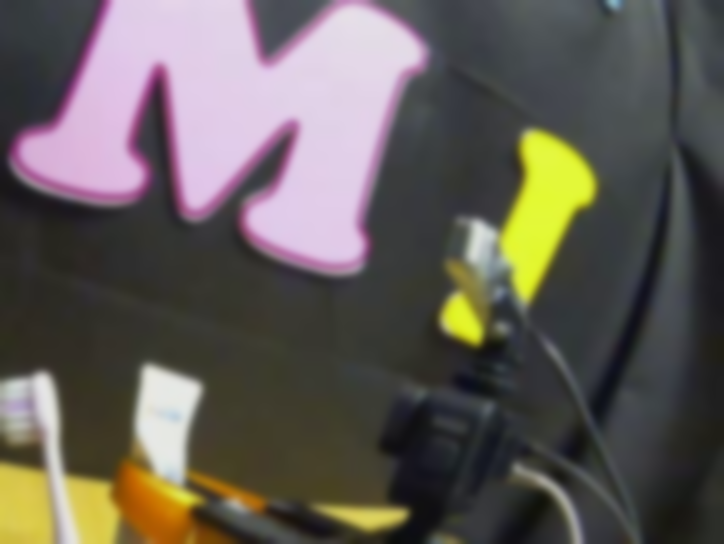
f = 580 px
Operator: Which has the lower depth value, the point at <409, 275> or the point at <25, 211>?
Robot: The point at <25, 211>.
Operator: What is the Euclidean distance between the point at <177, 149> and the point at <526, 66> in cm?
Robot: 47.2 cm.
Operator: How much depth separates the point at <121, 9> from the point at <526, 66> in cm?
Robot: 27.8 cm.
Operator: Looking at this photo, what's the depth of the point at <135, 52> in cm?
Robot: 40.5 cm.
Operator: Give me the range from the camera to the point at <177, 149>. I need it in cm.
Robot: 45.2 cm.
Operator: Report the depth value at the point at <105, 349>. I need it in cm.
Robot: 48.3 cm.
